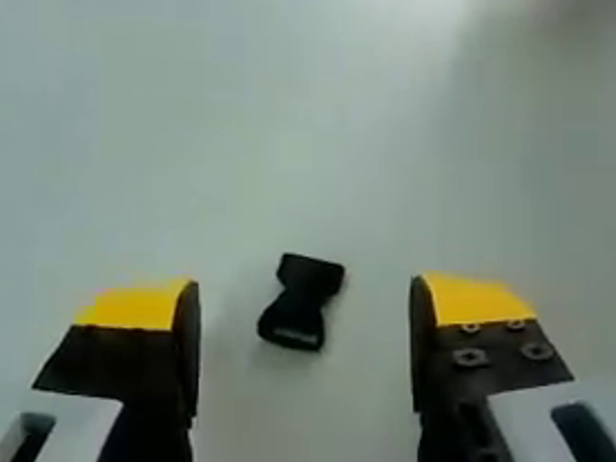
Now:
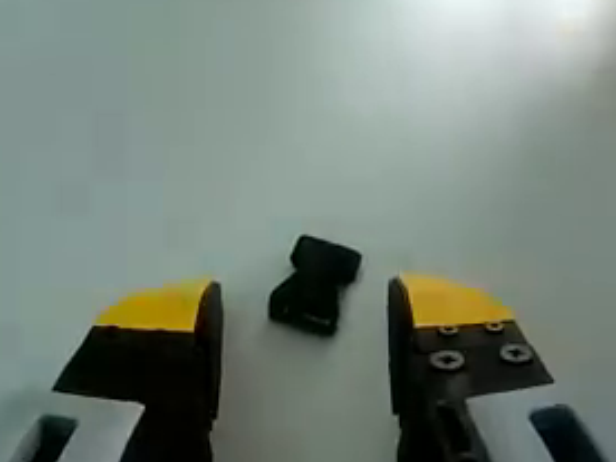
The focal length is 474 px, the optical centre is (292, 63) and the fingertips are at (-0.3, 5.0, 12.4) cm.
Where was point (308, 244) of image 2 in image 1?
[292, 262]
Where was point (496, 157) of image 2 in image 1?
[491, 123]
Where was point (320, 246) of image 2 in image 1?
[303, 263]
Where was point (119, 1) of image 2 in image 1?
out of view
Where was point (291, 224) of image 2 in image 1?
[281, 235]
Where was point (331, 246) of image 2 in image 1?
[314, 262]
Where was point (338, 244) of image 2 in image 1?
[320, 259]
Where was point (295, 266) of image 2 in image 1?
[283, 284]
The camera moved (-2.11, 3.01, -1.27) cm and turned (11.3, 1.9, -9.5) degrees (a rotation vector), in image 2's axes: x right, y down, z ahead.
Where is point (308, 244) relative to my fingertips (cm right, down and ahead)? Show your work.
Match in image 1: (292, 262)
Lens distortion: large, but it has little effect on this depth
With the camera's turn undone = (292, 262) rotated by (-11.3, -1.9, 9.5) degrees = (230, 379)
Disparity in y = 379 - 244 = 135 px
Pixels from centre = 379 - 63 = 316 px
Depth = (focal length * move down - pixels from centre * move ahead) / disparity = (474 * 3.01 - 316 * (-1.27)) / 135 = (1426.74 - (-401.32)) / 135 = 1828.06 / 135 = 13.5 cm
Right of the camera ~ 0.5 cm
Down from the camera ~ 5.5 cm
From the fingertips = (right, down, depth) - fingertips = (0.5, 5.5, 13.5) - (-0.3, 5.0, 12.4) = (0.8, 0.5, 1.1) cm
Between the fingers? maybe
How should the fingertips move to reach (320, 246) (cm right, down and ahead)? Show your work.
Match in image 1: (303, 263)
Lens distortion: large, but it has little effect on this depth
With the camera's turn undone = (303, 263) rotated by (-11.3, -1.9, 9.5) degrees = (242, 382)
Disparity in y = 382 - 246 = 136 px
Pixels from centre = 382 - 63 = 319 px
Depth = (focal length * move down - pixels from centre * move ahead) / disparity = (474 * 3.01 - 319 * (-1.27)) / 136 = (1426.74 - (-405.13)) / 136 = 1831.87 / 136 = 13.5 cm
Right of the camera ~ 0.8 cm
Down from the camera ~ 5.5 cm
From the fingertips = (right, down, depth) - fingertips = (0.8, 5.5, 13.5) - (-0.3, 5.0, 12.4) = (1.1, 0.5, 1.1) cm
Between the fingers? maybe
